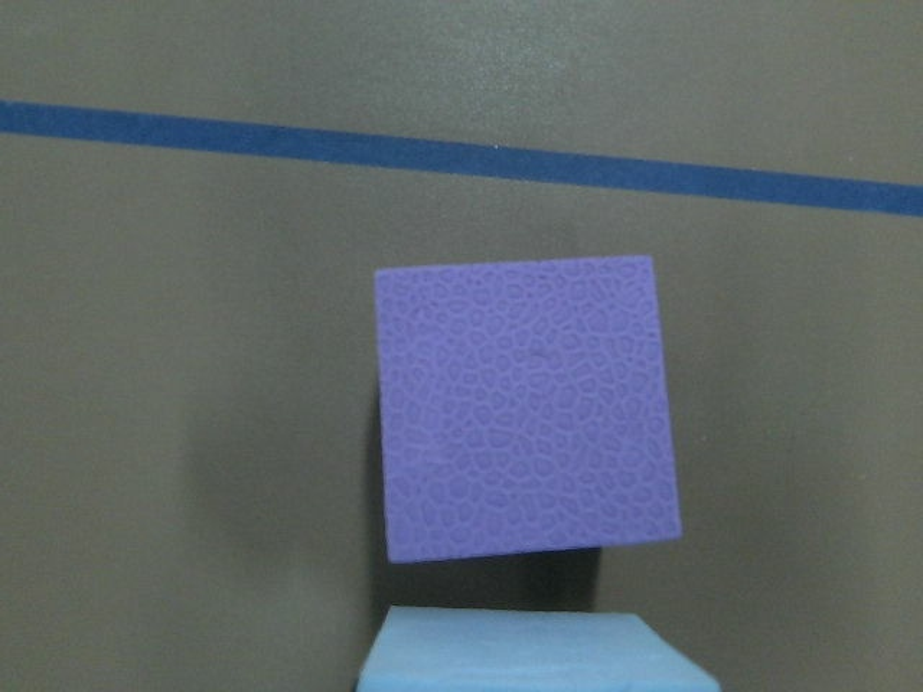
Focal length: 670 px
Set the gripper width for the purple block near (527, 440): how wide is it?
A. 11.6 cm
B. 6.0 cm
B. 6.0 cm
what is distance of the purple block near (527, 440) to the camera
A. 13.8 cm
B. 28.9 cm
A. 13.8 cm
